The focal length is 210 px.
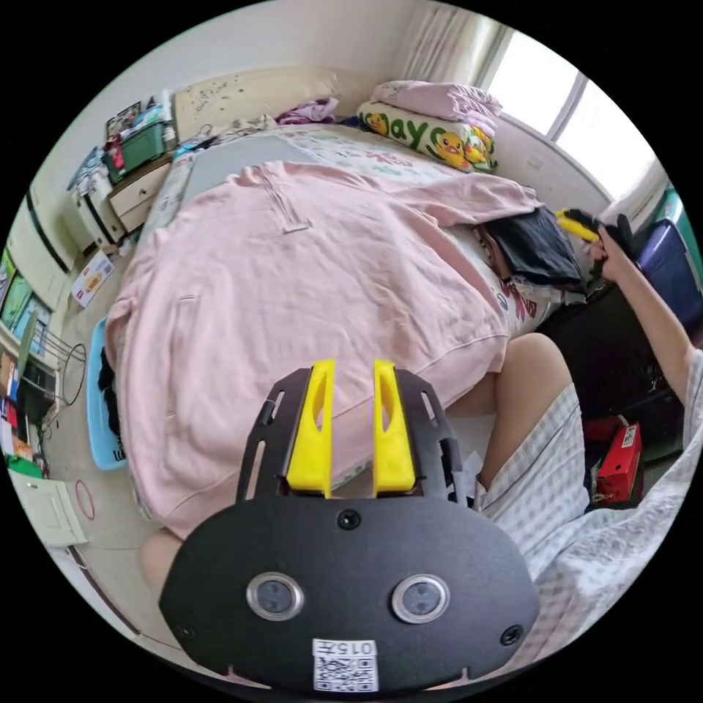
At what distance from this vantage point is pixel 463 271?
1.158ft

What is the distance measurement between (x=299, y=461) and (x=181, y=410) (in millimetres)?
211

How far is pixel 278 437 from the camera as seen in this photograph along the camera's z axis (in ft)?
0.24

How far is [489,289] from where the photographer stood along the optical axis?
1.160 feet

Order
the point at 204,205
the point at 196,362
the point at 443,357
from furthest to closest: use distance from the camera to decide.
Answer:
the point at 204,205, the point at 443,357, the point at 196,362

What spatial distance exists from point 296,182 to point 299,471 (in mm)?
603

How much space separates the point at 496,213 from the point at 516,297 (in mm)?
250

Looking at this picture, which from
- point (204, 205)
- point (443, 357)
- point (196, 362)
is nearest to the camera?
point (196, 362)

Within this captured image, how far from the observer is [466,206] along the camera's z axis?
0.42m

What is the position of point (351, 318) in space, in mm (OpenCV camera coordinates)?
(-2, -52, 265)

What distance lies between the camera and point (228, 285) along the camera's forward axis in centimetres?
26.1

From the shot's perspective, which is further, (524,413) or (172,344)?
(524,413)

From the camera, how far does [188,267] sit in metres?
0.26

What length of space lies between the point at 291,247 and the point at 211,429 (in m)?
0.29

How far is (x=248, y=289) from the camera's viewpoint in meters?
0.26

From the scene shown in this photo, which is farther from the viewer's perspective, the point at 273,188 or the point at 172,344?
the point at 273,188

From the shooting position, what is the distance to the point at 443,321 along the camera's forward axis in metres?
0.28

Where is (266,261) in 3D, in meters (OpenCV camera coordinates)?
(-0.138, -0.154, 0.288)

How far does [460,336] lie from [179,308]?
16.37 inches

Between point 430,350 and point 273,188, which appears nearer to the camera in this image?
point 430,350

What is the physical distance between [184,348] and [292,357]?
145 millimetres

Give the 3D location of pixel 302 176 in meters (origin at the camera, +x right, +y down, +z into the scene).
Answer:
(-0.138, -0.491, 0.412)

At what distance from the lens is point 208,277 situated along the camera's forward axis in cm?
25.9
